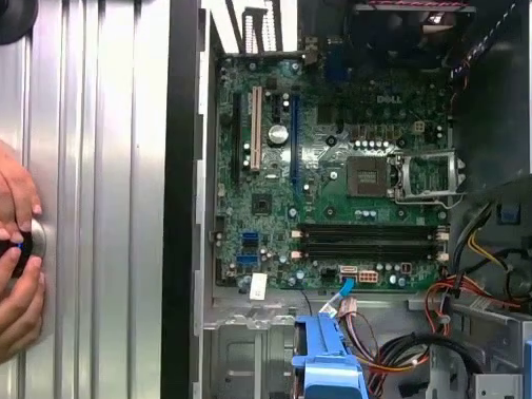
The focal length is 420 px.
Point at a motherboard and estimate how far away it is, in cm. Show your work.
Location: (337, 165)
Edge pixels: (216, 171), (458, 173)
Apparent size = sqrt((458 - 216)**2 + (173 - 171)**2) = 242 px
Physical size ~ 24.7 cm
Distance from the camera = focal length * physical size / apparent size = 420 * 24.7 / 242 = 42.9 cm
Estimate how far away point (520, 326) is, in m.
0.295
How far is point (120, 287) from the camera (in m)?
0.453
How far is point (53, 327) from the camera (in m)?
0.451
